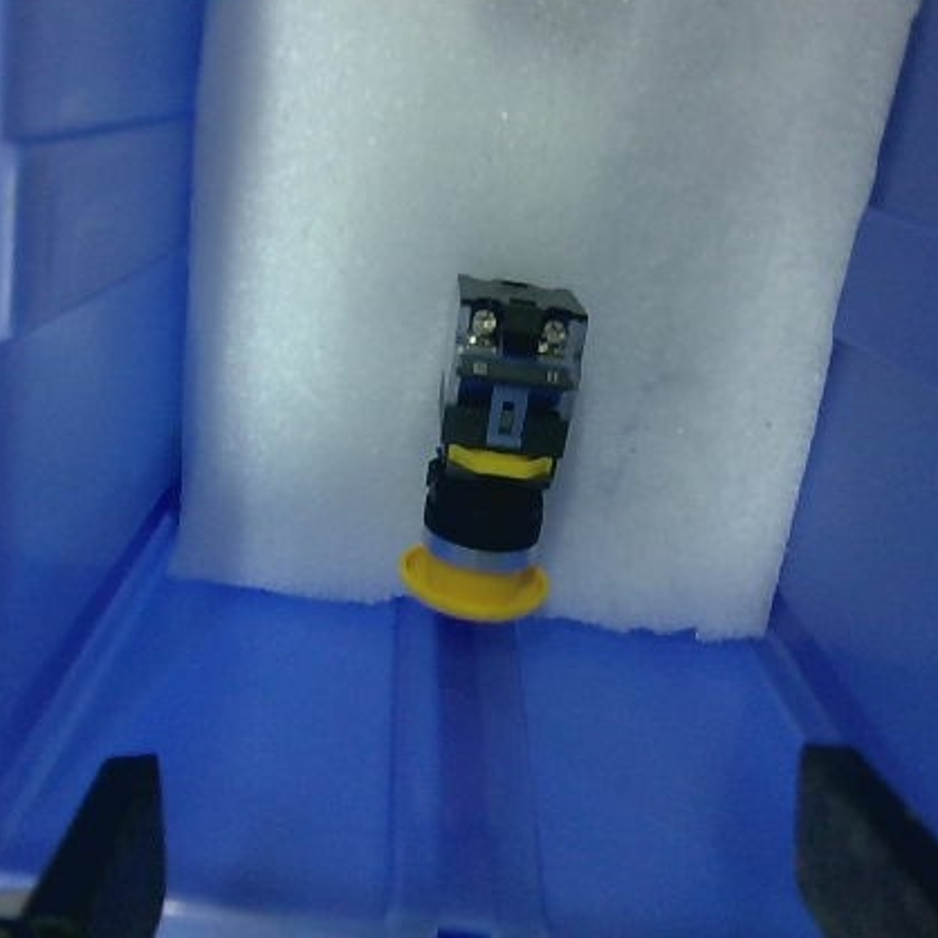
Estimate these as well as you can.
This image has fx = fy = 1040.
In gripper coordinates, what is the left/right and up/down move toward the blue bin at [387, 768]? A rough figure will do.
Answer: 1cm left, 3cm down
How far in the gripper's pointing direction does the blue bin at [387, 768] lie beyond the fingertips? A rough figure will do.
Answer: 6cm
